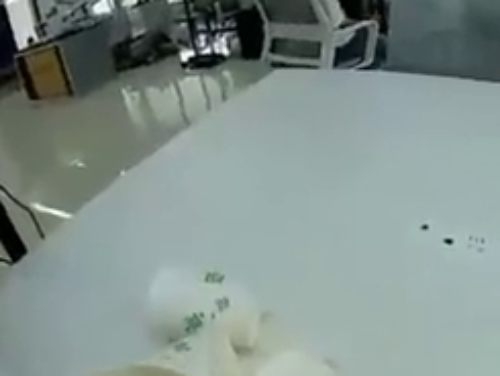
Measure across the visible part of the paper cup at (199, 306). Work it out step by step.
Real size ≈ 9.5 cm
Endpoints: (147, 300), (260, 314)
Apparent size = sqrt((260 - 147)^2 + (314 - 300)^2) = 114 px
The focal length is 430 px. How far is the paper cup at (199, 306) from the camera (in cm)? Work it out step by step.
Distance from the camera = focal length * real size / apparent size = 430 * 9.5 / 114 = 35.8 cm
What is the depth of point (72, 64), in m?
4.203
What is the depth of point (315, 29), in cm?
178.9
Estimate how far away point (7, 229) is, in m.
0.637
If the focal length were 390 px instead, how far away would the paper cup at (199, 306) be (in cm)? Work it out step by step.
Distance from the camera = focal length * real size / apparent size = 390 * 9.5 / 114 = 32.5 cm
